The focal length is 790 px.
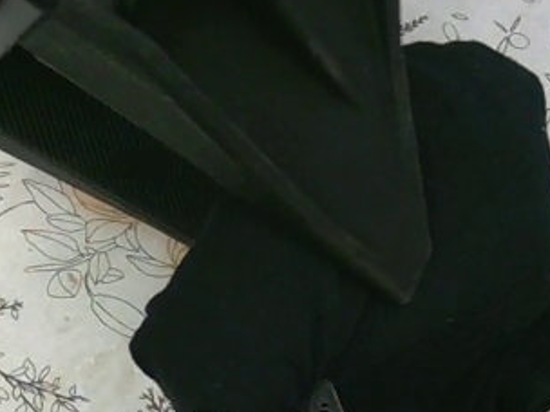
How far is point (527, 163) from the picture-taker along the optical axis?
0.496ft

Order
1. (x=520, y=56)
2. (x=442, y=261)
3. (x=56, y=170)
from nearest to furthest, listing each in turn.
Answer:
(x=442, y=261) → (x=56, y=170) → (x=520, y=56)

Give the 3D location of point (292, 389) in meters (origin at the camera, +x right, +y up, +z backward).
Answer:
(0.003, -0.030, -0.125)

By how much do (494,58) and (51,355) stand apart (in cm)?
12.3

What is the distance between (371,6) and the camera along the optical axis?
0.131 meters

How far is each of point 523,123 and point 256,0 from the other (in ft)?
0.206

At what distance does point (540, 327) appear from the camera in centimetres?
15.8

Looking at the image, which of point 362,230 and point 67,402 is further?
point 67,402

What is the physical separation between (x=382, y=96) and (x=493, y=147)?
1.16 inches

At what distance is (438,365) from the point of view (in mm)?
146

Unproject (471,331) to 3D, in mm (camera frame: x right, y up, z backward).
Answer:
(37, -24, -146)

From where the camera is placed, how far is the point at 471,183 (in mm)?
149

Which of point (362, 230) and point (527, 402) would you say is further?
point (527, 402)

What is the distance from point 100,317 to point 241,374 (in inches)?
3.33

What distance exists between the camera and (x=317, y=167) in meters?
0.127

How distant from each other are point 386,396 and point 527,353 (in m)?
0.035

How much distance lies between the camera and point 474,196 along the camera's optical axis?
148 mm

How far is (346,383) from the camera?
0.137 meters

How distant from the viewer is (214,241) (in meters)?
0.135

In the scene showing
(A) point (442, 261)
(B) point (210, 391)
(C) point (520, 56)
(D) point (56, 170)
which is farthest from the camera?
(C) point (520, 56)

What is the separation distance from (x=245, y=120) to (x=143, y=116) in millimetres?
16

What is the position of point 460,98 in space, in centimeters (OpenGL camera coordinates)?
(3.5, 2.0, -15.1)
